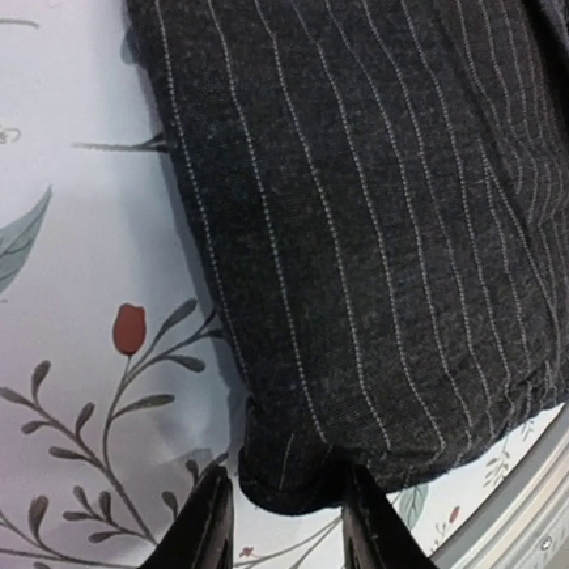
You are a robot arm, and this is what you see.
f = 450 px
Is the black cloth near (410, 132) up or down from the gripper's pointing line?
It's up.
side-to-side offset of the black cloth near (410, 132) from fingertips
Should be 3.0 cm to the right.
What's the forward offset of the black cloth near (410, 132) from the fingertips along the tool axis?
4.8 cm ahead.
